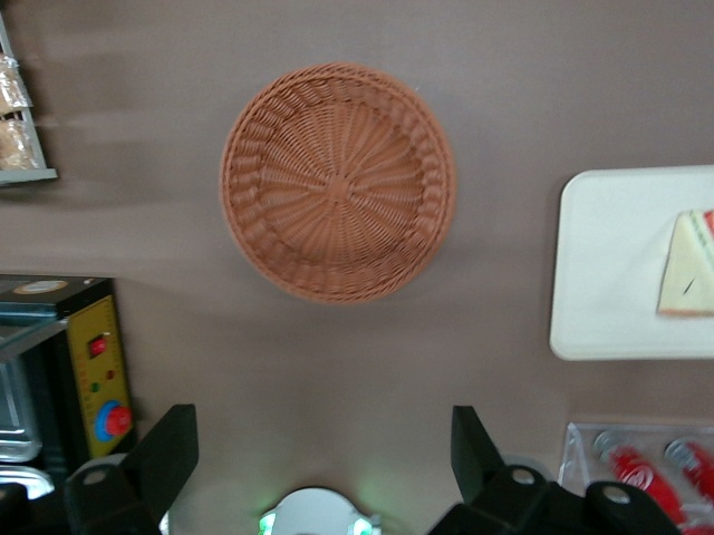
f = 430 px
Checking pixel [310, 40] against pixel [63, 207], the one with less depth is pixel [310, 40].
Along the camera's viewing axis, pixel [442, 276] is 61 centimeters out.
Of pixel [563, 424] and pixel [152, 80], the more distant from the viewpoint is pixel [563, 424].
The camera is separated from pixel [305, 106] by 55 centimeters.
